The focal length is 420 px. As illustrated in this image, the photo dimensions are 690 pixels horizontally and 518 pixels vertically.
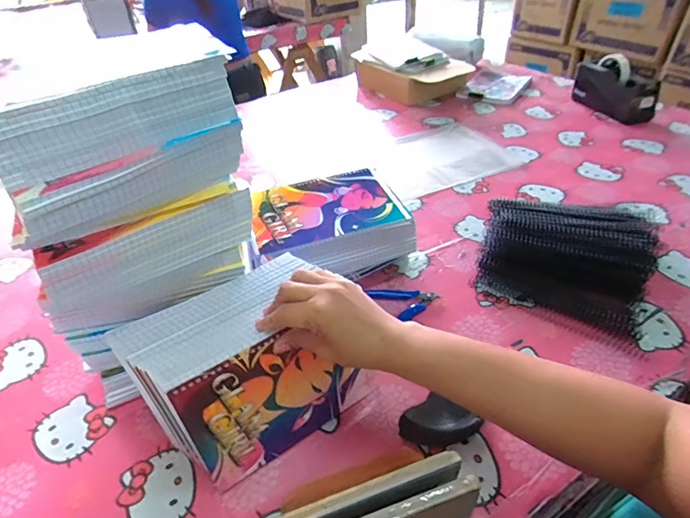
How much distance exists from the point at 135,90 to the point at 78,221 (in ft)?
0.395

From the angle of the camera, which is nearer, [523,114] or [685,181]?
[685,181]

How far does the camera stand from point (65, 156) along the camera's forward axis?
34.9 centimetres

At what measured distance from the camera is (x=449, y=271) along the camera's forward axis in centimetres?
64.5

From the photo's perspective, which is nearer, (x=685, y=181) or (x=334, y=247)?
(x=334, y=247)

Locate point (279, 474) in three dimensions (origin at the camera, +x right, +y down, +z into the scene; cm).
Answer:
(-6.7, 22.0, 43.3)

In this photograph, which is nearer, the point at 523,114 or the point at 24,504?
the point at 24,504

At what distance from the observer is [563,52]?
2240 millimetres

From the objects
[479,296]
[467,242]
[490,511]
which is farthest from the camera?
[467,242]

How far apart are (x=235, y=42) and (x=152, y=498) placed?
175.0cm

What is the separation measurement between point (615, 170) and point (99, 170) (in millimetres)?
877

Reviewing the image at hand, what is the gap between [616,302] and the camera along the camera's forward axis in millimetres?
569

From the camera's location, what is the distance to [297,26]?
6.809ft

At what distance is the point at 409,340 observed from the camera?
35.3cm

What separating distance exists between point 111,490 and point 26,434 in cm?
14.2

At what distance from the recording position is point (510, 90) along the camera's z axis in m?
1.184

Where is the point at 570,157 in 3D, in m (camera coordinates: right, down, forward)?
(0.471, -0.213, 0.884)

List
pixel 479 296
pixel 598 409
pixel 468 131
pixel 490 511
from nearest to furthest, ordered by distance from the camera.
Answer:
1. pixel 598 409
2. pixel 490 511
3. pixel 479 296
4. pixel 468 131

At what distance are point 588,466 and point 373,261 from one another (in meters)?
0.345

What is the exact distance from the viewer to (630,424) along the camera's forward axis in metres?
0.305

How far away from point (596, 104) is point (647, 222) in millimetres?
561

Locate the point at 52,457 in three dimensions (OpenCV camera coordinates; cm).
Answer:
(-32.0, 21.7, 46.3)

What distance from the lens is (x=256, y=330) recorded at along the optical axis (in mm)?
392
